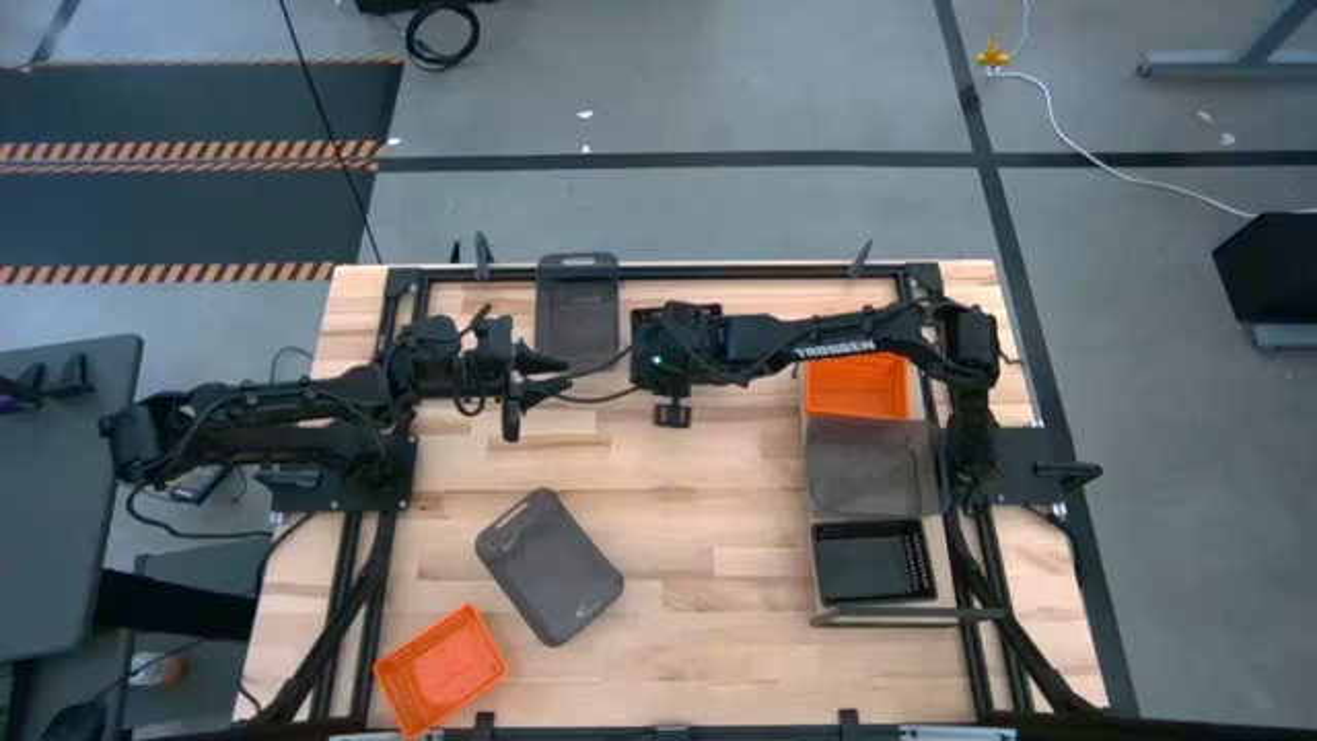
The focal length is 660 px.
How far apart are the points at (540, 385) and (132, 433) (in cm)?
44.7
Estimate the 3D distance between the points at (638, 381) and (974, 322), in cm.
41.5
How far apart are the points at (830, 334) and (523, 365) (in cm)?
43.2
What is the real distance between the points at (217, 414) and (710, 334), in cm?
56.0
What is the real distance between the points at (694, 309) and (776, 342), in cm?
21.1
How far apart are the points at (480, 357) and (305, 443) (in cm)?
25.6
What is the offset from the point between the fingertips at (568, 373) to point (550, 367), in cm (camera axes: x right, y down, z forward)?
-2.7, -0.9, 0.6
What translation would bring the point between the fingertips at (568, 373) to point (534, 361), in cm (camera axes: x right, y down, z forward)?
-4.8, -1.7, -0.7
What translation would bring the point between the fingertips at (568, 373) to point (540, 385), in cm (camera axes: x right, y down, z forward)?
-3.4, 1.7, -3.9
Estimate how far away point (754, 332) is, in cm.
78.3
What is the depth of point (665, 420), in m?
0.93
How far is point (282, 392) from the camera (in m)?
0.76
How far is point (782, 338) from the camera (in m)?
0.77
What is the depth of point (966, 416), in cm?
84.0
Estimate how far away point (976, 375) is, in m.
0.70
